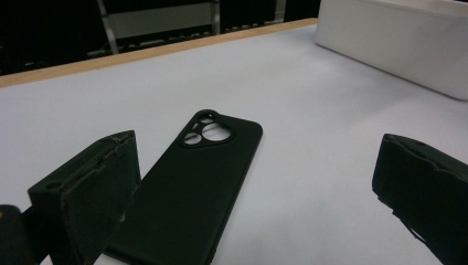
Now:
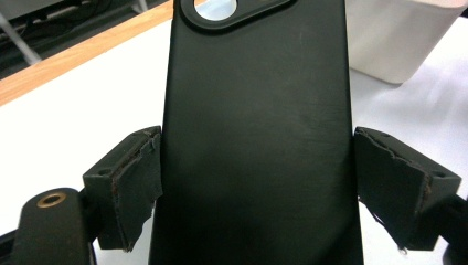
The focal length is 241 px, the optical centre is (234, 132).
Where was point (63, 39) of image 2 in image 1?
hidden
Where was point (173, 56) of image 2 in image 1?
moved
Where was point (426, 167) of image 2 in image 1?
on the gripper
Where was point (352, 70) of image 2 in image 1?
[419, 86]
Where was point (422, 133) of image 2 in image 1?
out of view
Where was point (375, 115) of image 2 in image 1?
[441, 116]
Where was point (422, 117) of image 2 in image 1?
out of view
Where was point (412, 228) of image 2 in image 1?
on the gripper
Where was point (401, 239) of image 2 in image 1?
on the gripper
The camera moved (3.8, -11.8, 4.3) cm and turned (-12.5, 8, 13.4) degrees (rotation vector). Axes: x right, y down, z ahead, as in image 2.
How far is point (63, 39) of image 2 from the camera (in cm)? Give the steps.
Match in image 1: hidden, so can't triangulate
Depth ≈ 154.8 cm
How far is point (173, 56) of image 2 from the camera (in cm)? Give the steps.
Match in image 1: it moved, so can't triangulate
Depth ≈ 8.9 cm
